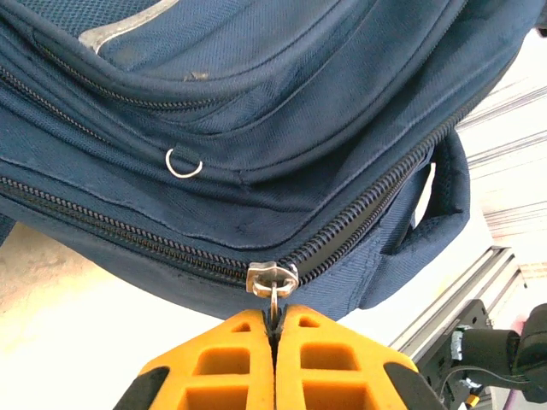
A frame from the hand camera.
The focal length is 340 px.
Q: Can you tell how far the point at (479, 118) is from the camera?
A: about 62.8 centimeters
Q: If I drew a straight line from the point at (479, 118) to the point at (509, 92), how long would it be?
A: about 6.1 centimeters
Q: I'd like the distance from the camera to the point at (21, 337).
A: about 17.8 centimeters
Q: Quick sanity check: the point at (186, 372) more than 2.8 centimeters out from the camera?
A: yes
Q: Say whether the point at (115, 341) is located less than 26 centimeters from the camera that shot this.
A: yes
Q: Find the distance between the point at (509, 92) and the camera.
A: about 58.5 centimeters
